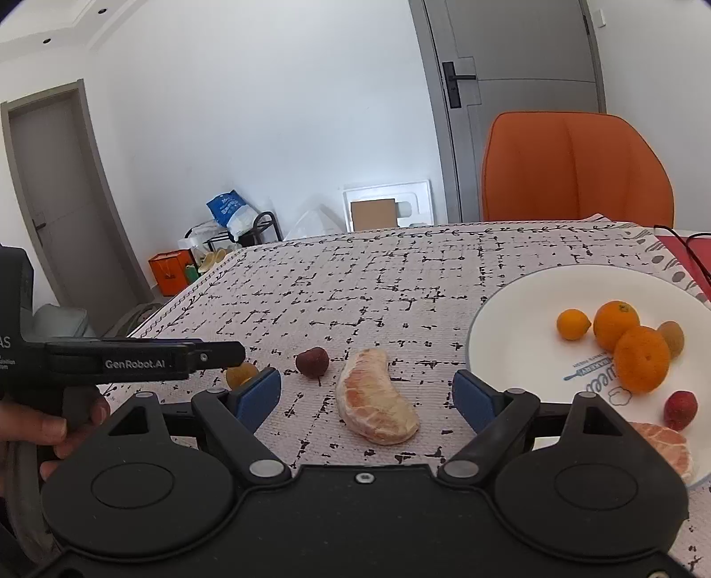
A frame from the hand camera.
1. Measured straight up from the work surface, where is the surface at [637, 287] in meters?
0.03 m
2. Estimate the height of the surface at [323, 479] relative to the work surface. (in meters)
0.12 m
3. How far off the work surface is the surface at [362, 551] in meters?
0.12 m
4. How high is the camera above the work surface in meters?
0.17 m
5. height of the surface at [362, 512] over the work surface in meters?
0.12 m
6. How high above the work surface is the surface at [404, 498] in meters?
0.12 m
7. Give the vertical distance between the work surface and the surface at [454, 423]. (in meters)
0.00 m
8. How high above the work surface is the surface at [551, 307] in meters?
0.02 m
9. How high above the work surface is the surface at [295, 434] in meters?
0.00 m
